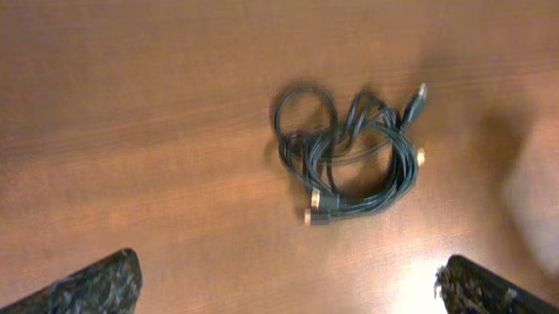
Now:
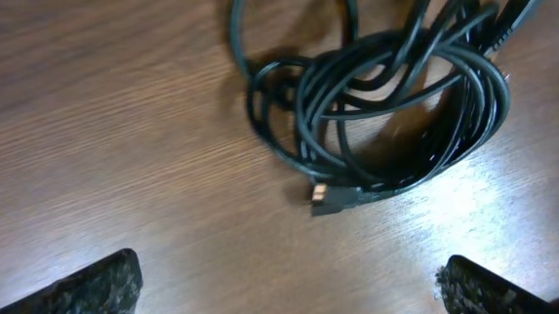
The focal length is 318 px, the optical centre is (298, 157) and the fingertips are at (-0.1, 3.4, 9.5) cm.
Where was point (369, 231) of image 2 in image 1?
[350, 248]
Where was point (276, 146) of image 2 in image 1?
[295, 171]
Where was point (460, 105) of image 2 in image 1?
[394, 162]
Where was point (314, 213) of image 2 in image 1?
[310, 221]
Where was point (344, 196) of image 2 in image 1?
[330, 202]
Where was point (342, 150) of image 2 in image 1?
[331, 185]
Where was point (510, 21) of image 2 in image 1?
[406, 119]
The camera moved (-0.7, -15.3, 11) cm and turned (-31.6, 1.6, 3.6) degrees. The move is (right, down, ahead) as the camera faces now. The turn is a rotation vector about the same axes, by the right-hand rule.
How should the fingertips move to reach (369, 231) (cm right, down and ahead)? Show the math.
Match in image 1: (350, 248)
Lens distortion: small
Corrected for the turn = (350, 248) rotated by (31.6, -1.6, -3.6) degrees = (341, 65)
Parallax in y = 65 - 231 = -166 px
Pixels from centre = 65 - 157 = -92 px
Depth = (focal length × move down - pixels from centre × move ahead) / parallax = (318 × (-15.3) - (-92) × 11) / (-166) = (-4865.4 - (-1012)) / (-166) = -3853.4 / (-166) = 23.2 cm
Right of the camera = (x - centre x) × depth / focal length = (369 - 298) × 23.2 / 318 = 5.2 cm
Down from the camera = (y - centre y) × depth / focal length = (231 - 157) × 23.2 / 318 = 5.4 cm
From the fingertips = (right, down, depth) - fingertips = (5.2, 5.4, 23.2) - (-0.1, 3.4, 9.5) = (5.3, 2.0, 13.7) cm
Between the fingers? no
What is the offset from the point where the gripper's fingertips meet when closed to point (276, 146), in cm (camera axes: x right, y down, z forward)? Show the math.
Match in image 1: (295, 171)
Lens distortion: small
Corrected for the turn = (295, 171) rotated by (31.6, -1.6, -3.6) degrees = (280, -19)
Parallax in y = -19 - 146 = -165 px
Pixels from centre = -19 - 157 = -176 px
Depth = (focal length × move down - pixels from centre × move ahead) / parallax = (318 × (-15.3) - (-176) × 11) / (-165) = (-4865.4 - (-1936)) / (-165) = -2929.4 / (-165) = 17.8 cm
Right of the camera = (x - centre x) × depth / focal length = (276 - 298) × 17.8 / 318 = -1.2 cm
Down from the camera = (y - centre y) × depth / focal length = (146 - 157) × 17.8 / 318 = -0.6 cm
From the fingertips = (right, down, depth) - fingertips = (-1.2, -0.6, 17.8) - (-0.1, 3.4, 9.5) = (-1.1, -4.0, 8.3) cm
Between the fingers? no
